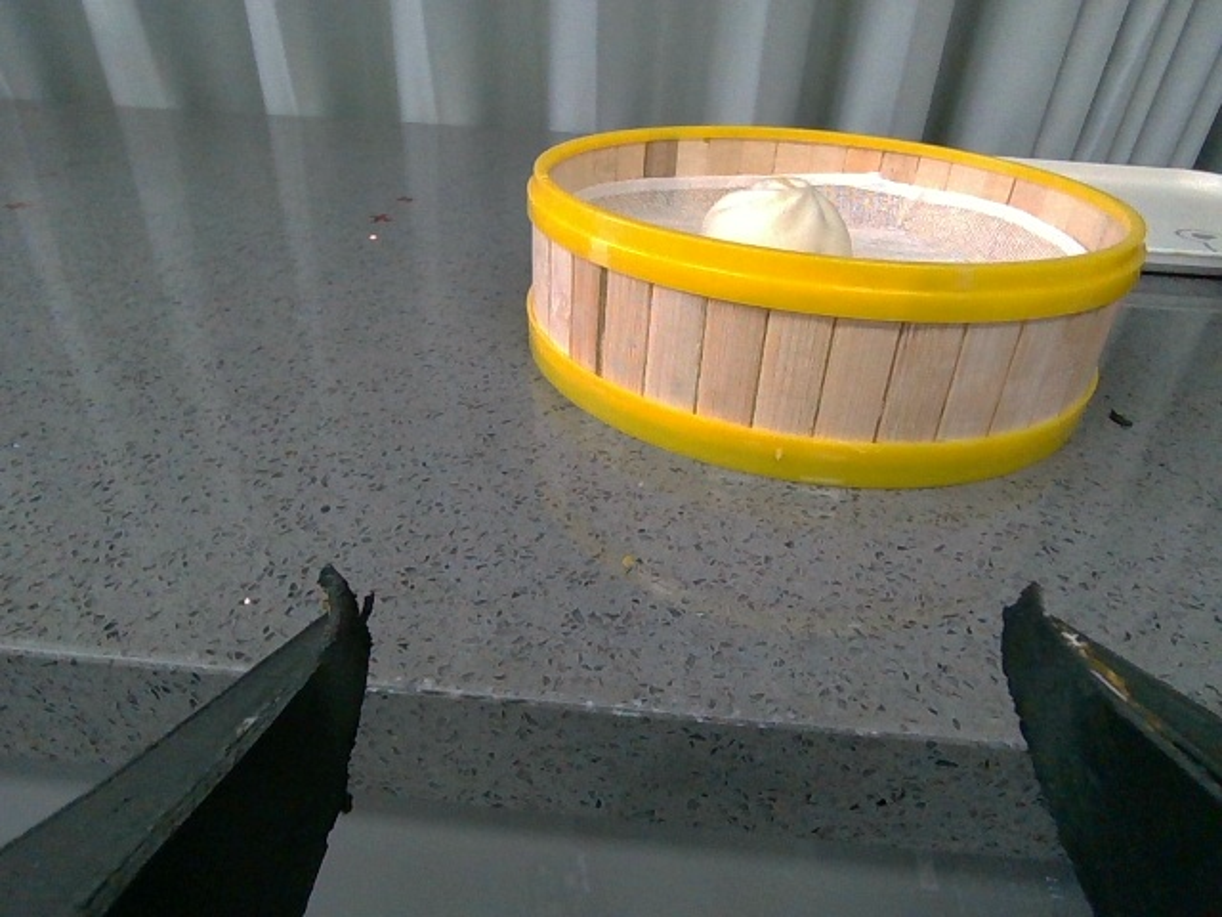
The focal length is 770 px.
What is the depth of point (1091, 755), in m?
0.084
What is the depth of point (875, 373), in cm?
21.0
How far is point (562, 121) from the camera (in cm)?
74.0
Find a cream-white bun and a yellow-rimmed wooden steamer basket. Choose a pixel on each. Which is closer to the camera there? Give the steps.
Cream-white bun: pixel (778, 213), depth ≈ 27.1 cm
Yellow-rimmed wooden steamer basket: pixel (821, 363), depth ≈ 21.0 cm
Compare the depths: 21.0 < 27.1
Closer: yellow-rimmed wooden steamer basket
